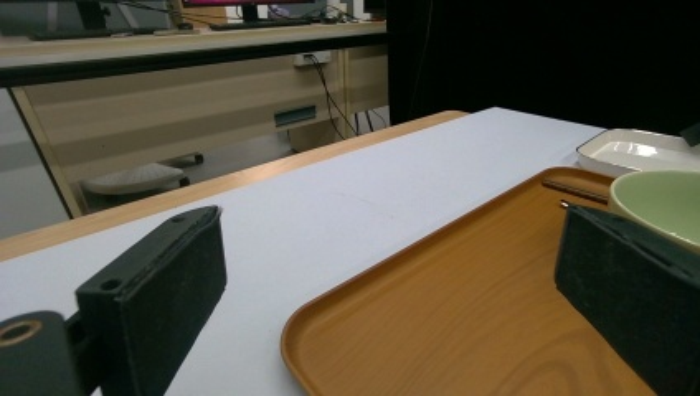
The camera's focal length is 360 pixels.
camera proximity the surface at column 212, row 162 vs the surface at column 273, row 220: The surface at column 273, row 220
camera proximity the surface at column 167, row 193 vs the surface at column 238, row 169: The surface at column 167, row 193
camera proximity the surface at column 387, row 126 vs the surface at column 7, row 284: The surface at column 7, row 284
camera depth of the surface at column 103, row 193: 1.65 m
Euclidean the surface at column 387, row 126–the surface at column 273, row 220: 1.74 m
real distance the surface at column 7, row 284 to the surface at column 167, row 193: 0.19 m
